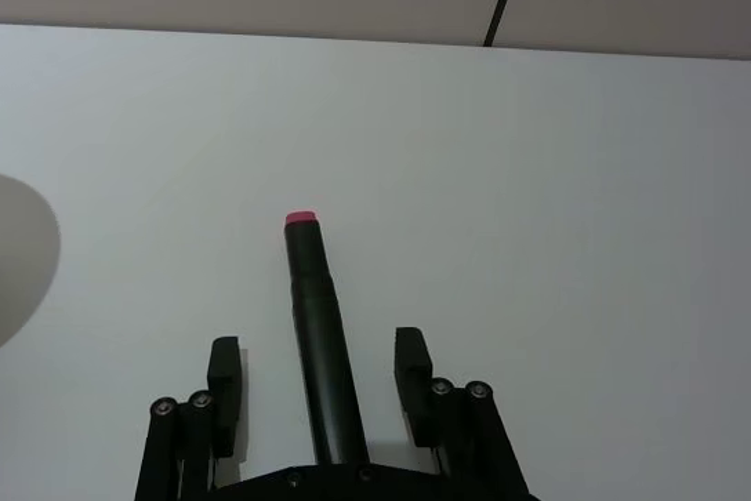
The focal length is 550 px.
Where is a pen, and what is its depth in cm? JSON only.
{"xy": [307, 269], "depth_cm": 18.9}
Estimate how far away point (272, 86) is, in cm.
26.5
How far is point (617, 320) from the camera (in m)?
0.213
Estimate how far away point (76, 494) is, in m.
0.171
